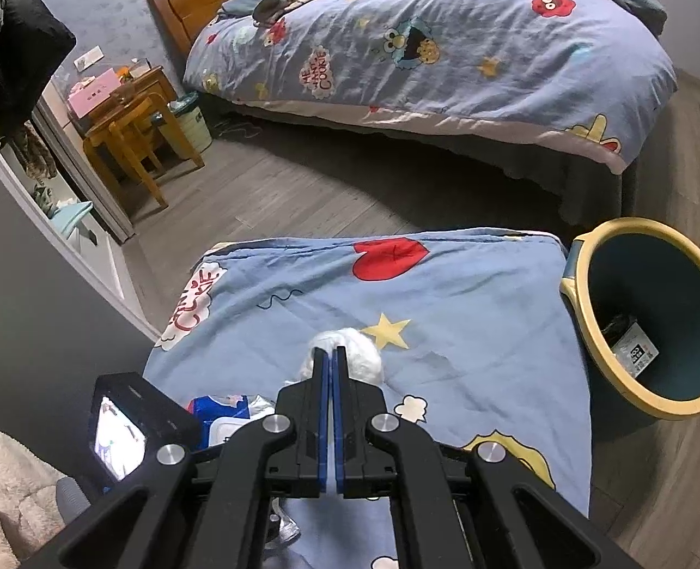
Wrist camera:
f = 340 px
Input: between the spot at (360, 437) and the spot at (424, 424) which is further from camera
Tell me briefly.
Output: It would be the spot at (424, 424).
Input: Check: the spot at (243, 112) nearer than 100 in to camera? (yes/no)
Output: yes
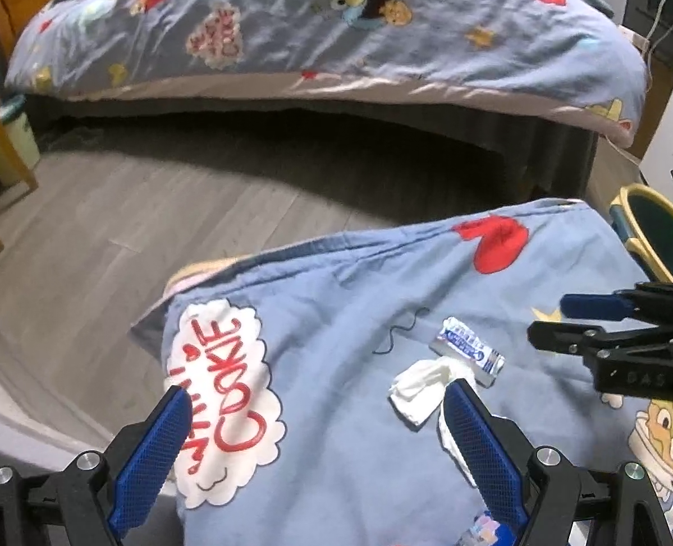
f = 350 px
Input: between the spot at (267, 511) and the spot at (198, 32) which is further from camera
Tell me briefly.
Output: It would be the spot at (198, 32).
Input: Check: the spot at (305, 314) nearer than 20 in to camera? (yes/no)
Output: yes
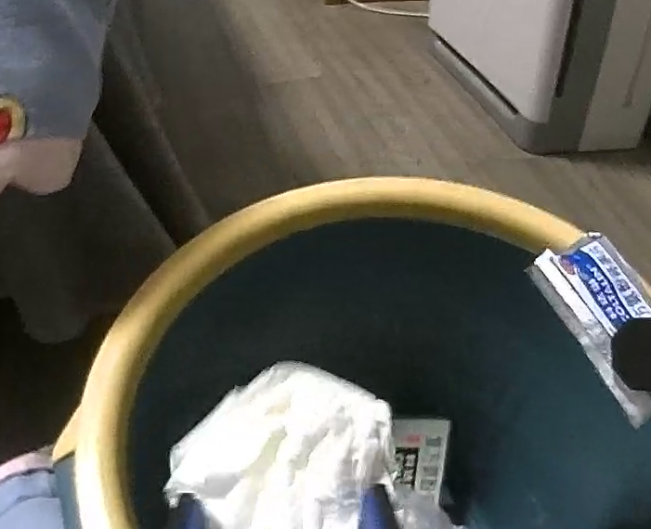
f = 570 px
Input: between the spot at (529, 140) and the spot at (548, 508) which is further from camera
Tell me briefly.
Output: It would be the spot at (529, 140).
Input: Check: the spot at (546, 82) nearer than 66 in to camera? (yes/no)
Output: yes
